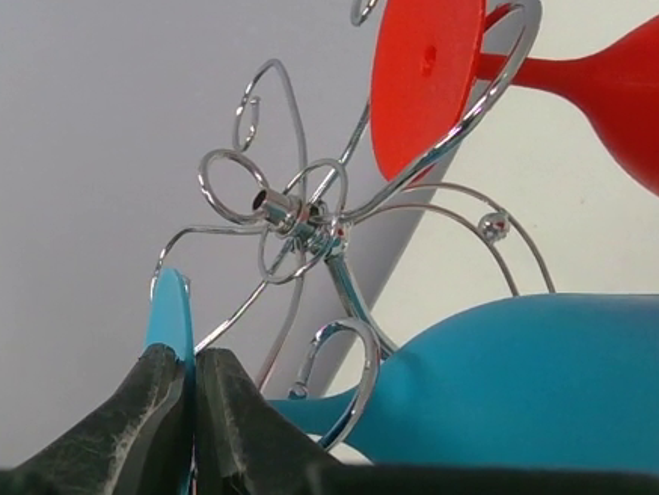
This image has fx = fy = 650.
Where along the depth axis is the blue bowl at pixel column 593, row 402, counting from the camera (millimetres)? Just the number.
165

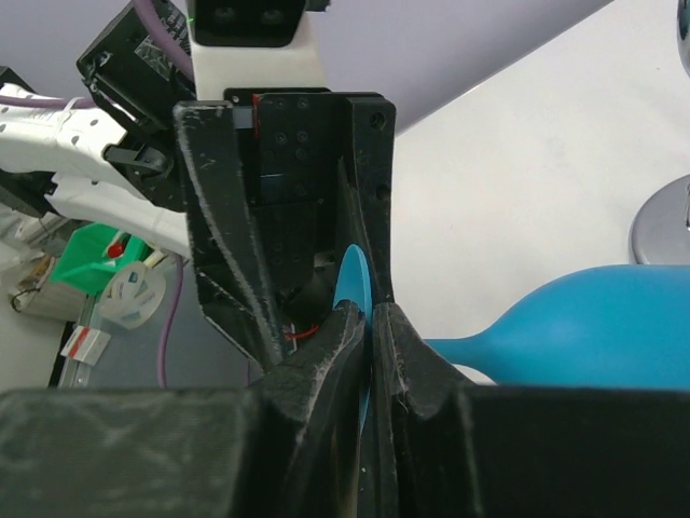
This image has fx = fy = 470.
Where along the depth axis is the spot at column 494, row 396, counting from the camera (millimetres)? Just the number.
33

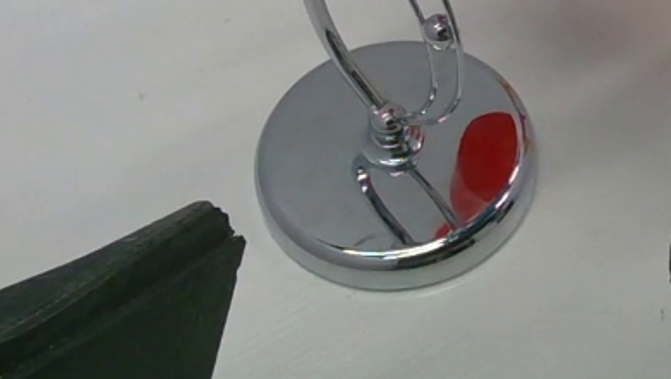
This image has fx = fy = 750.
Where along the depth axis is the spot at column 18, row 170, counting from the camera (millimetres)? Just the number.
441

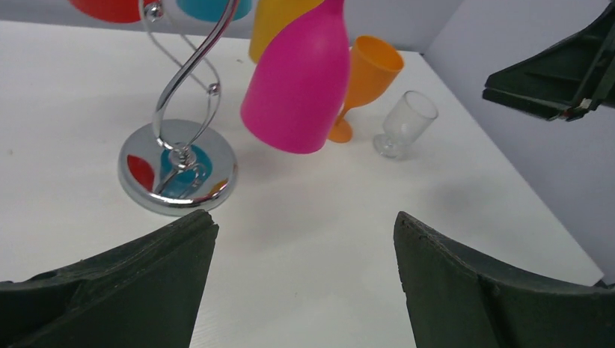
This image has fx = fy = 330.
Where along the depth axis is the spot at column 279, row 79, counting from the camera (millimetres)? Just the number.
244

